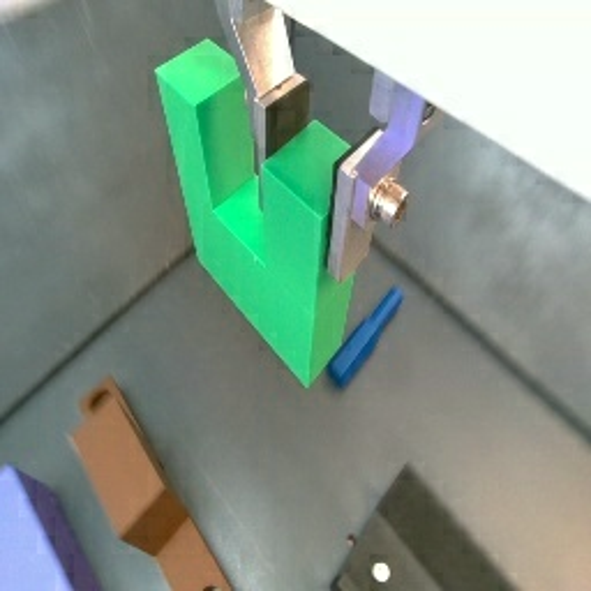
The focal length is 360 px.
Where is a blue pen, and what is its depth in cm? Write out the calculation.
Position in the image: (363, 342)
Edges: (333, 380), (401, 289)
Apparent size = sqrt((401 - 333)^2 + (380 - 289)^2) = 114 px
Physical size ≈ 10.4 cm
Depth = focal length * physical size / apparent size = 360 * 10.4 / 114 = 32.8 cm
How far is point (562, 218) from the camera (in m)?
0.315
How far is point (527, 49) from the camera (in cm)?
6.0
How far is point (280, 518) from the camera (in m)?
0.293
